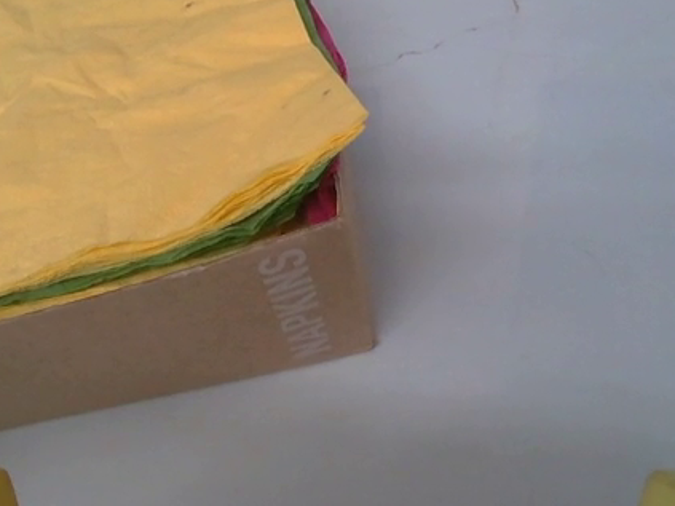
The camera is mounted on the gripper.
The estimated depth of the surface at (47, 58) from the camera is 24.1 centimetres.
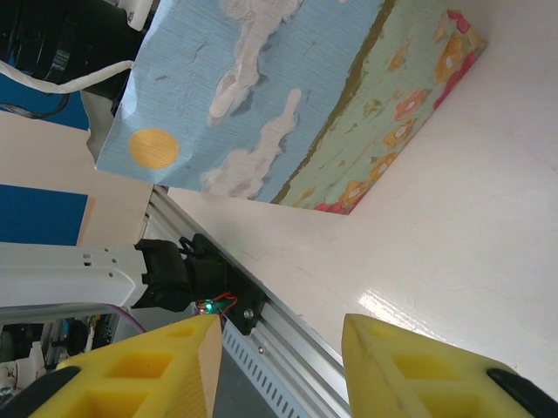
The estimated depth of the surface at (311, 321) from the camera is 41.3 centimetres.
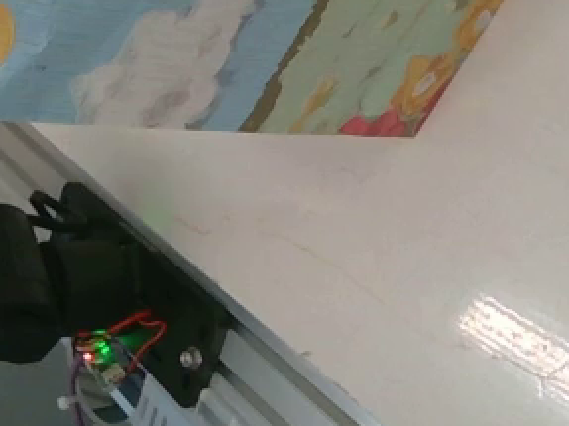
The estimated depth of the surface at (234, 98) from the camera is 27.2 centimetres.
